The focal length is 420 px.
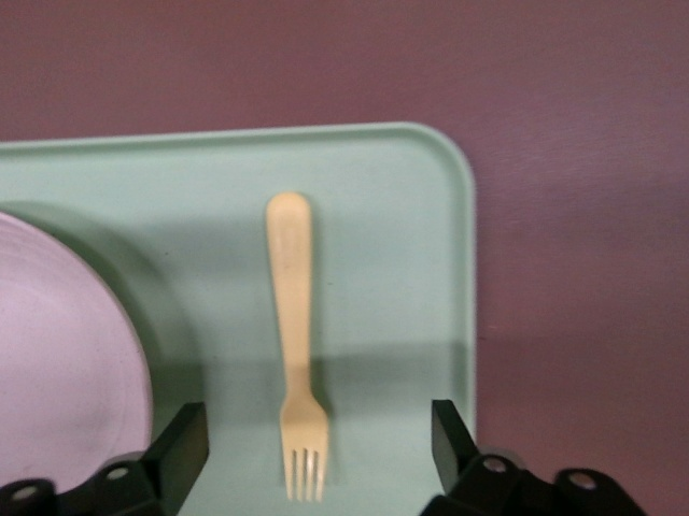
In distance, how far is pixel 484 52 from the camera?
0.198 m

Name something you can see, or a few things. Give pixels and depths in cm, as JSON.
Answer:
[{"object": "pale yellow fork", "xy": [293, 323], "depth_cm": 20.9}, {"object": "pale green tray", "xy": [388, 270], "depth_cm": 20.9}, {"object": "beige plate", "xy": [54, 367], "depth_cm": 22.0}]

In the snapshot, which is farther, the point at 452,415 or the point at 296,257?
the point at 296,257

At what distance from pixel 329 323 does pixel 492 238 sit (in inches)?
3.65

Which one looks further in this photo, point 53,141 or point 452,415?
point 53,141

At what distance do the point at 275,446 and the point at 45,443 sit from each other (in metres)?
0.126

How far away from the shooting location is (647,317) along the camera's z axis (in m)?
0.210

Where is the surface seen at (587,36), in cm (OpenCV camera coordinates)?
(11.4, -10.6, 19.6)

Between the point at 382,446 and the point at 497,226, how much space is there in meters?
0.130

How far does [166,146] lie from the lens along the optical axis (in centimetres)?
20.5

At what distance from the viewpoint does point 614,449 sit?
0.219 m

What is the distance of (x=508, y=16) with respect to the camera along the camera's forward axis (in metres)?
0.196

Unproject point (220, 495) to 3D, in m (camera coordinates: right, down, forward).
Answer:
(-0.070, 0.129, 0.227)

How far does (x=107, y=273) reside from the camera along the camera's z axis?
0.215 m

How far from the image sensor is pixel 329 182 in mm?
205

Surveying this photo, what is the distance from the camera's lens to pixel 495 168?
205 mm

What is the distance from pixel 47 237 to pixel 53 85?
78mm
